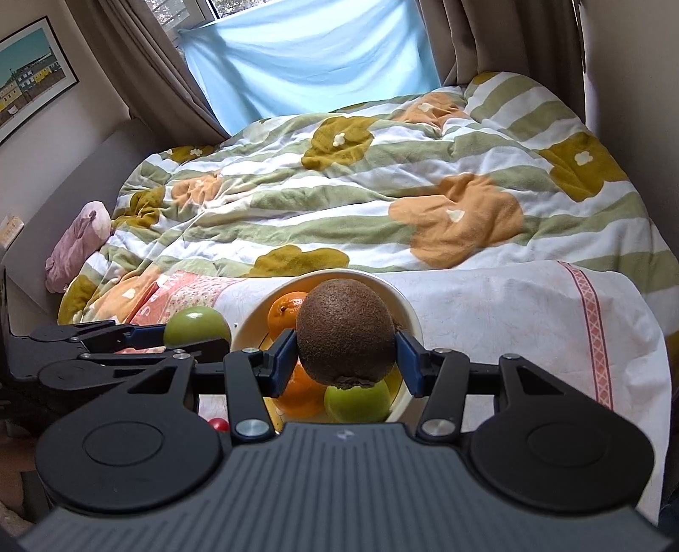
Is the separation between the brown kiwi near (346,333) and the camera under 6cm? no
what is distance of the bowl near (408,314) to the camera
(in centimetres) 27.0cm
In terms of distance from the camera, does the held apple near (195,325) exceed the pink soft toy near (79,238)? no
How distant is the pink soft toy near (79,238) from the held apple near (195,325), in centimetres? 115.4cm
